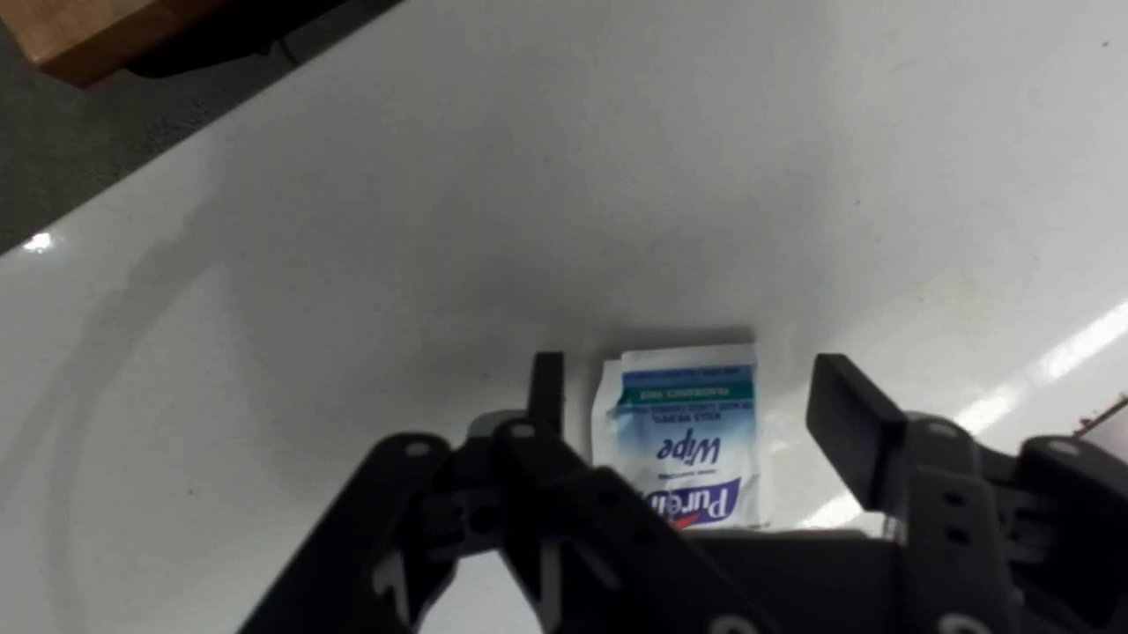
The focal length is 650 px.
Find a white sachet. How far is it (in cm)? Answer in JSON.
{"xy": [692, 423], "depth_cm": 17.0}
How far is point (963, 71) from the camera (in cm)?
18.0
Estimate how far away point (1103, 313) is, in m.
0.184
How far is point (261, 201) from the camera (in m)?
0.171
